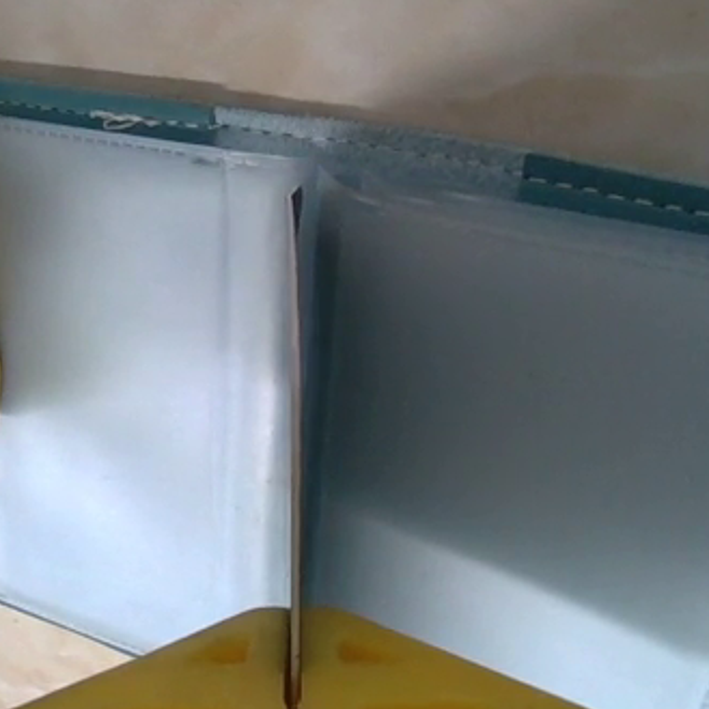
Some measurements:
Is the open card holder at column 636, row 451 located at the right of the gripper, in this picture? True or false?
true
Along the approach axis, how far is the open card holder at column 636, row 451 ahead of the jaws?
0.9 in
